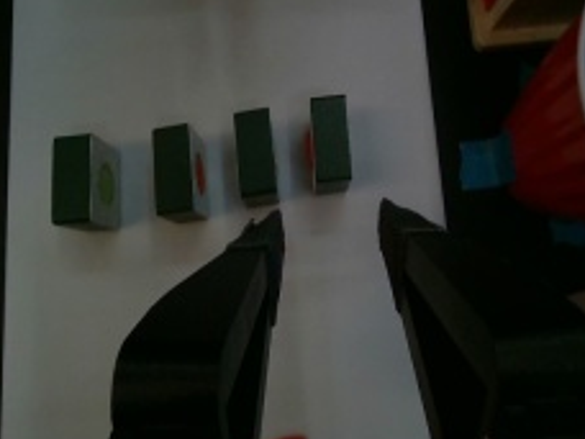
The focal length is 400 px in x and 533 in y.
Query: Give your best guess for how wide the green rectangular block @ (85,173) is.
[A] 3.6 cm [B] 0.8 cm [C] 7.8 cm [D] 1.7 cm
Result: A
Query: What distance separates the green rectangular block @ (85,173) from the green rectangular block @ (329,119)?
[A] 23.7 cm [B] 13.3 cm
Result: B
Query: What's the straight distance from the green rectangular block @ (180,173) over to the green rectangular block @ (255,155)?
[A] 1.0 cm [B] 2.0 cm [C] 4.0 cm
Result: C
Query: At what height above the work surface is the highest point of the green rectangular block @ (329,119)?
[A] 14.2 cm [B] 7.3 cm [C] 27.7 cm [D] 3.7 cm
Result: D
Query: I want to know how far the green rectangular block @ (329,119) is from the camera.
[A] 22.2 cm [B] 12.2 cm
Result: A
